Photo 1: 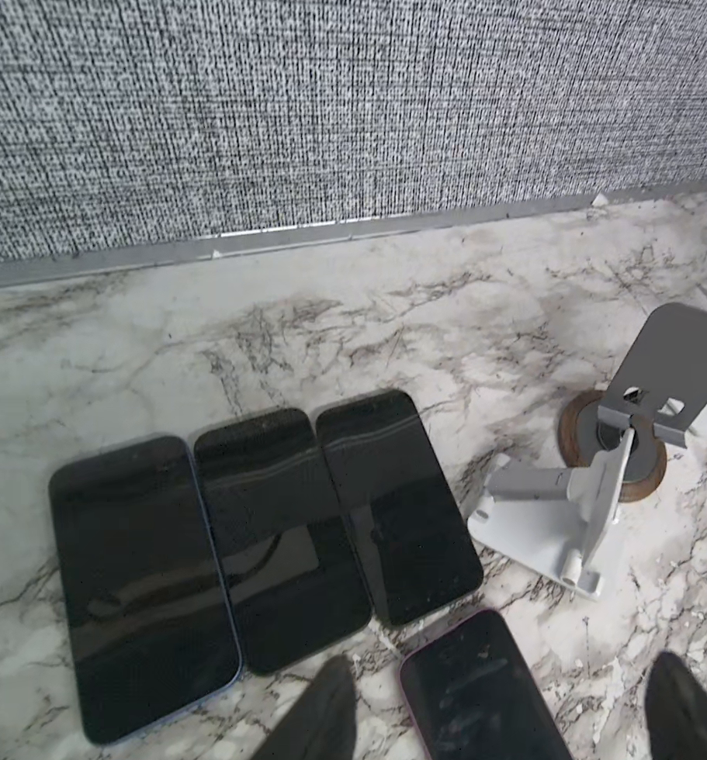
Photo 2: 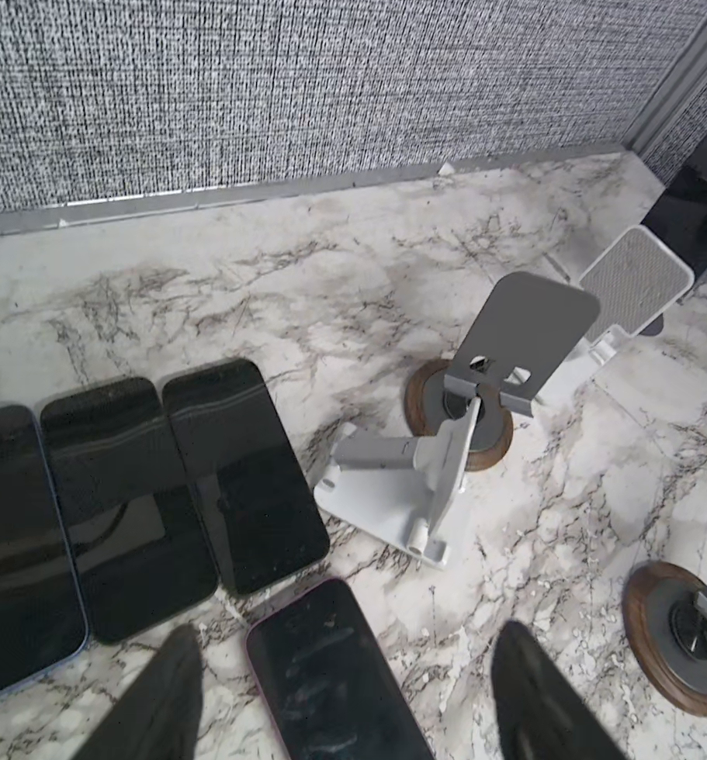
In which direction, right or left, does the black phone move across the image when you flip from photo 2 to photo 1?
Right
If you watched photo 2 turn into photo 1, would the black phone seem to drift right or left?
Right
